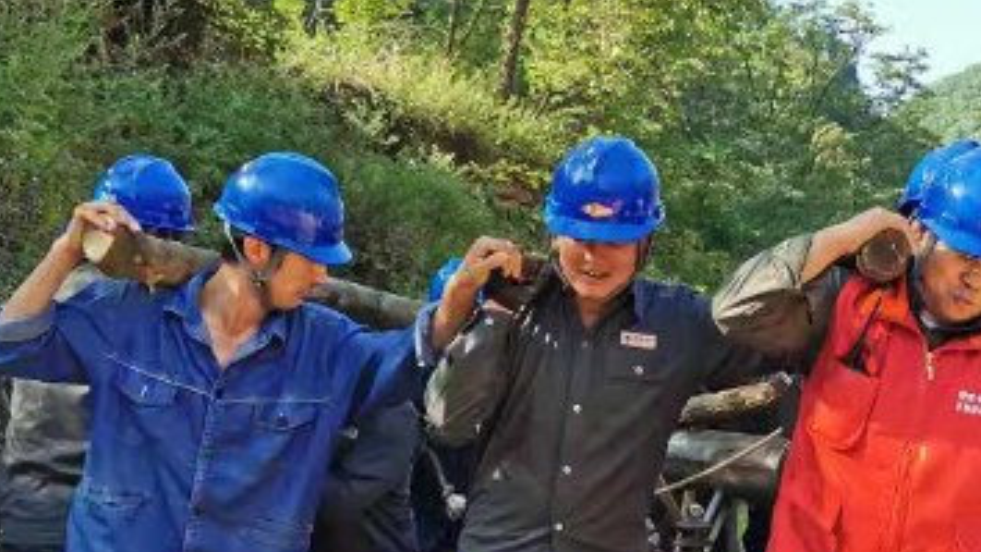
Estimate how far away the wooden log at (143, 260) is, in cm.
363.9
